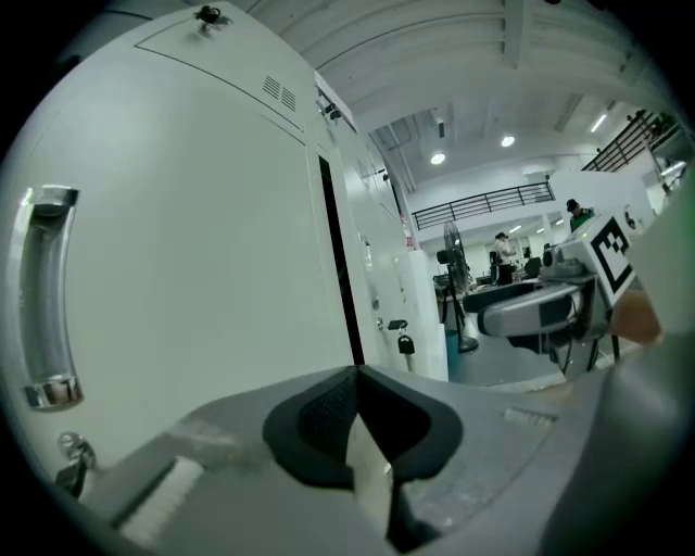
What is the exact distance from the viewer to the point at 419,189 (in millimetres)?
5474

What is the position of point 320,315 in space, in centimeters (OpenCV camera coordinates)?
(-3.4, 3.4, 16.9)

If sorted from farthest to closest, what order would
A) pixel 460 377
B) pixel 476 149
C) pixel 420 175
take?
pixel 420 175 > pixel 476 149 > pixel 460 377

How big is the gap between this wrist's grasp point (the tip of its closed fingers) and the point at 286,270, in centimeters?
9.9

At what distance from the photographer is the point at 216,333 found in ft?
0.272

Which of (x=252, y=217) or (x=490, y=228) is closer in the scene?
(x=252, y=217)

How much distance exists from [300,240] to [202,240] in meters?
0.092

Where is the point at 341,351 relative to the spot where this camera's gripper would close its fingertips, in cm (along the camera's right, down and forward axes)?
(-2.2, 2.7, 7.5)

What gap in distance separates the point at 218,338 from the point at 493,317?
0.669ft

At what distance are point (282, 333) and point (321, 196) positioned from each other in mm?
184

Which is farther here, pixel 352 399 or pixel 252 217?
pixel 252 217

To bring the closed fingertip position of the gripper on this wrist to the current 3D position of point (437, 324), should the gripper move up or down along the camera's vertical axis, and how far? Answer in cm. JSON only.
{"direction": "down", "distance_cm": 15.4}

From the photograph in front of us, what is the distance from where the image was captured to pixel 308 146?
0.659ft

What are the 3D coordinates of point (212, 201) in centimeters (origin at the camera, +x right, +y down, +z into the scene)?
(-10.1, -5.9, 8.9)

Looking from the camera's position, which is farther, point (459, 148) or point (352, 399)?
point (459, 148)

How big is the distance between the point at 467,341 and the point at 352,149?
6.721 ft

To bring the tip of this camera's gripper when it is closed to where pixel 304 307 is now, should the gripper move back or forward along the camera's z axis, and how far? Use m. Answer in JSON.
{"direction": "forward", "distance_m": 0.042}

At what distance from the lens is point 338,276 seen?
0.209 meters

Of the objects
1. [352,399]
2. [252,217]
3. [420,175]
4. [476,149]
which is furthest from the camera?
[420,175]

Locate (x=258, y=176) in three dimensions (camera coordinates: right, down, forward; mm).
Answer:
(-89, -100, 126)

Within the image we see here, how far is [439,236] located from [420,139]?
3242 millimetres

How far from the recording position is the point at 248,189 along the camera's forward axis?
11.6 centimetres

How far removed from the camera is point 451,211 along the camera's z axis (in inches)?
194.19

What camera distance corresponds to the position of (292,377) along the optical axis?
0.123 metres

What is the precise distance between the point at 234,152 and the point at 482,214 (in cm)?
640.1

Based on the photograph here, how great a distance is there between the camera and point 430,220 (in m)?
5.521

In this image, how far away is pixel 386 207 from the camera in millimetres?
516
